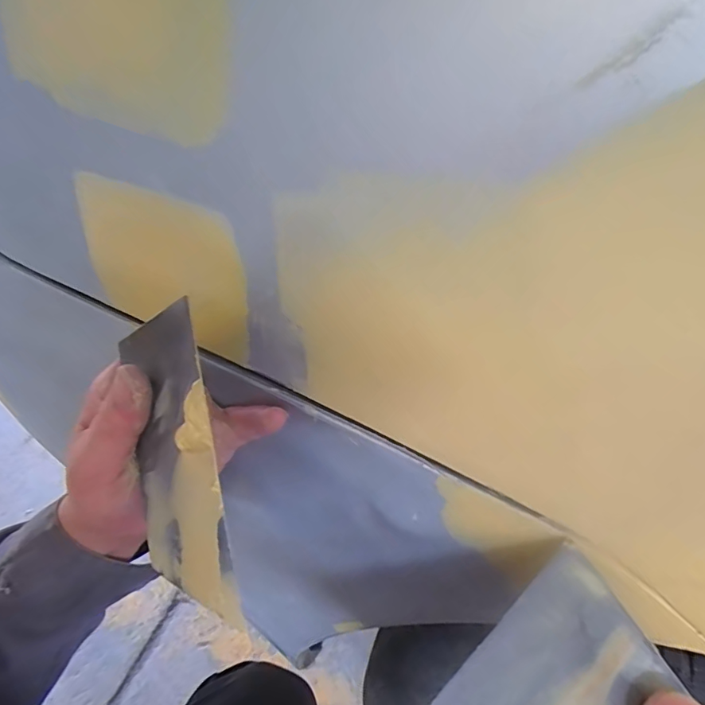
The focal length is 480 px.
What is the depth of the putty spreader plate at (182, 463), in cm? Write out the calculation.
Endpoints: (177, 299), (230, 625)
Physical size ≈ 14.4 cm
Size in the image = √((230 - 177)² + (625 - 299)²) = 330 px
Depth = focal length · physical size / size in the image = 480 · 14.4 / 330 = 20.9 cm
